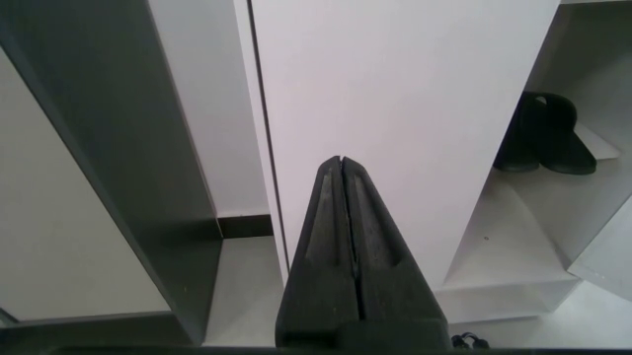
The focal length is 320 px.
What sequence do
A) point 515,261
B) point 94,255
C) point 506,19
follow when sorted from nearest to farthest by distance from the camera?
point 506,19 → point 94,255 → point 515,261

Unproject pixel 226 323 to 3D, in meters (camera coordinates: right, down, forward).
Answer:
(-0.133, 0.213, 0.487)

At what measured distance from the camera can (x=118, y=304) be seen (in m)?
0.370

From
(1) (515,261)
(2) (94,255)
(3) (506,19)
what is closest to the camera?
(3) (506,19)

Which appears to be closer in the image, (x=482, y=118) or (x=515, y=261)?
(x=482, y=118)

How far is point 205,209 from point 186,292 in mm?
142

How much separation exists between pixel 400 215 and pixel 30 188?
1.026ft

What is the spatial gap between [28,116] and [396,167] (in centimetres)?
26.8

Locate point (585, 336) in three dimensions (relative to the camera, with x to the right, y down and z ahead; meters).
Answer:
(0.382, 0.218, 0.457)

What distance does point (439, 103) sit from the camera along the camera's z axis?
9.18 inches

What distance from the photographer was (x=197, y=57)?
15.75 inches

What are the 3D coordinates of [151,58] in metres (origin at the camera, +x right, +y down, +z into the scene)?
(-0.183, -0.139, 0.361)

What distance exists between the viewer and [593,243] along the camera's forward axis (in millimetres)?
368

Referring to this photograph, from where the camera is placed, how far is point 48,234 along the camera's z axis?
290mm

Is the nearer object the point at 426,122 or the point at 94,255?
the point at 426,122

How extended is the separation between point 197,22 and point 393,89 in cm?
27.2

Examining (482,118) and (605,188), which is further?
(605,188)

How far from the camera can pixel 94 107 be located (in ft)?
0.846

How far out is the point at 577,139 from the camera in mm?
337

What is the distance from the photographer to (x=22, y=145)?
0.231 meters

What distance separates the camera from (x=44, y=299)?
35.3cm

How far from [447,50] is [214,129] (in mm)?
344

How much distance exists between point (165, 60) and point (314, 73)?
27.1 centimetres
